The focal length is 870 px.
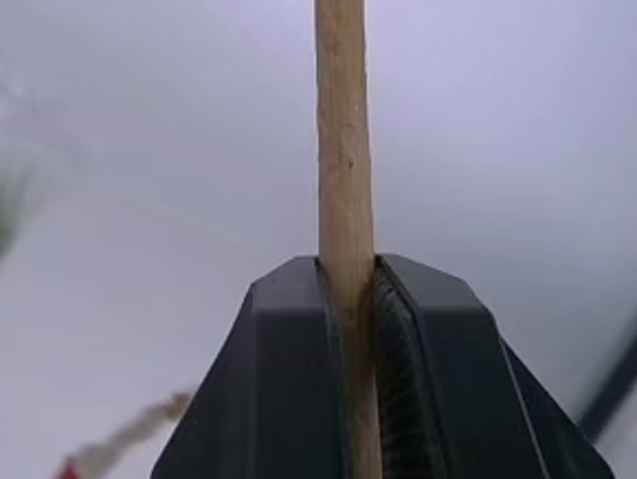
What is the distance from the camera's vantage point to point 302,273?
91 mm

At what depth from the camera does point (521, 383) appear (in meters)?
0.072

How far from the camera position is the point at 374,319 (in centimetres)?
9.1

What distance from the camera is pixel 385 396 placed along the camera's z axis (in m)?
0.083

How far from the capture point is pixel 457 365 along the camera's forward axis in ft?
0.238

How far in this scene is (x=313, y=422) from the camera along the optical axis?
0.066 metres

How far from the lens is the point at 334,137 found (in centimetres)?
10.1

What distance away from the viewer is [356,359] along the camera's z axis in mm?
92
